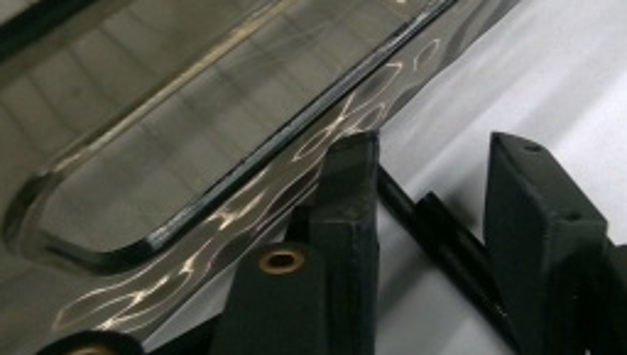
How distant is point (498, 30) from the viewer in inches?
4.93

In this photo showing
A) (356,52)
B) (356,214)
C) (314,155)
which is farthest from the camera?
(356,52)

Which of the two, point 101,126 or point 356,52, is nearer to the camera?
point 101,126

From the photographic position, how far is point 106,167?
12.3 centimetres

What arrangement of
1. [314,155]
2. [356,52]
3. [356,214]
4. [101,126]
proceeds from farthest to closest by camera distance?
[356,52] > [314,155] > [356,214] > [101,126]

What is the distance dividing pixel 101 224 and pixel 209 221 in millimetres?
41

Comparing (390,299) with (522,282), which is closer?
(522,282)

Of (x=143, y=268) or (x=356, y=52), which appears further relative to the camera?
(x=356, y=52)

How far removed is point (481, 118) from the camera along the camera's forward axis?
118 mm

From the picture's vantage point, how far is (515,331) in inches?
3.09

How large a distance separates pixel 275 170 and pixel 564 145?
67mm

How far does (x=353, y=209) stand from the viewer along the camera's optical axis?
0.072 m

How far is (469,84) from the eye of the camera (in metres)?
0.121

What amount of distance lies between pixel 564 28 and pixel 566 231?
78 mm

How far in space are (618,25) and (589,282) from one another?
0.085 m

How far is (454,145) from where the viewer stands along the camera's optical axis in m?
0.117

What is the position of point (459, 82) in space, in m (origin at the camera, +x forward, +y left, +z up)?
(0.122, -0.035, 0.023)

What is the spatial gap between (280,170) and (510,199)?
3.9 cm

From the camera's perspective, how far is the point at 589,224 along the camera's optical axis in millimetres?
67

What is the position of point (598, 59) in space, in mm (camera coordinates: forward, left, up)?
(120, -70, 29)

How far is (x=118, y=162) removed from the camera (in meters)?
0.123

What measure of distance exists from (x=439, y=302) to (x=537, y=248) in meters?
0.040

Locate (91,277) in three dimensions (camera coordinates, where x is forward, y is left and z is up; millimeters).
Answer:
(74, 28, -13)
